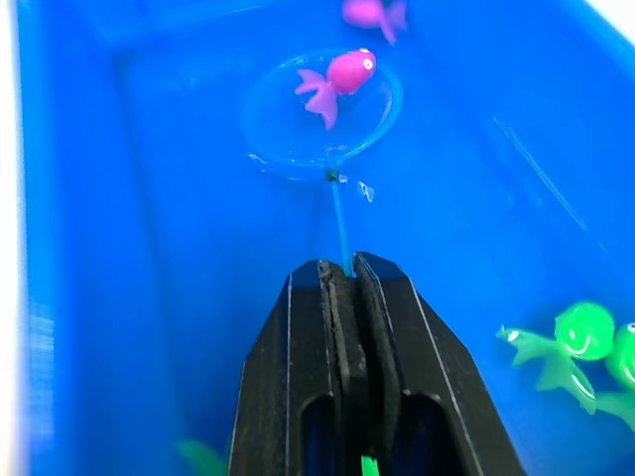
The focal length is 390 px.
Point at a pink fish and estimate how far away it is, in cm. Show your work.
Position in the image: (351, 68)
Endpoints: (307, 110), (351, 52)
Apparent size = √((351 − 307)² + (110 − 52)²) = 73 px
Actual size ≈ 3.0 cm
Depth = focal length × actual size / apparent size = 390 × 3.0 / 73 = 16.0 cm
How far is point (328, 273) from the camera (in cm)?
8.1
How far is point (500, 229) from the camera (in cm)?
15.9
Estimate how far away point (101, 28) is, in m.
0.184
